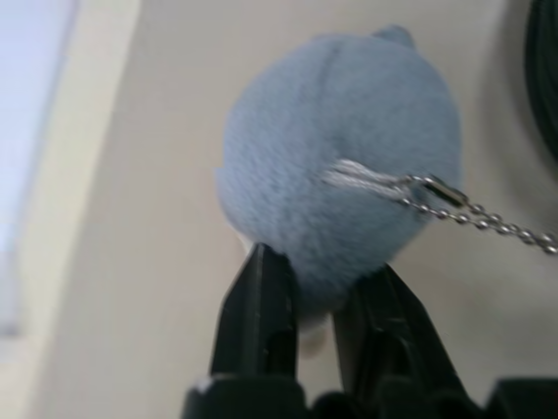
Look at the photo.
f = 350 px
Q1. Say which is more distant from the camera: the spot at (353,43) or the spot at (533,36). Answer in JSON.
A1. {"result": "spot at (533,36)"}

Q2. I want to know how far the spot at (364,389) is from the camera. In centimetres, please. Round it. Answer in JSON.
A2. {"result_cm": 7}

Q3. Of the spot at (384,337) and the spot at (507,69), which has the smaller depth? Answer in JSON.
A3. {"result": "spot at (384,337)"}

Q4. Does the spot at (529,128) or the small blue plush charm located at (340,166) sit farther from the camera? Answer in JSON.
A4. {"result": "spot at (529,128)"}

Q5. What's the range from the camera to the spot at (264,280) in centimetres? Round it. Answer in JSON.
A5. {"result_cm": 7}

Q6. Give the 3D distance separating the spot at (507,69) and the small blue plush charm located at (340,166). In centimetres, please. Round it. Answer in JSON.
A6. {"result_cm": 11}

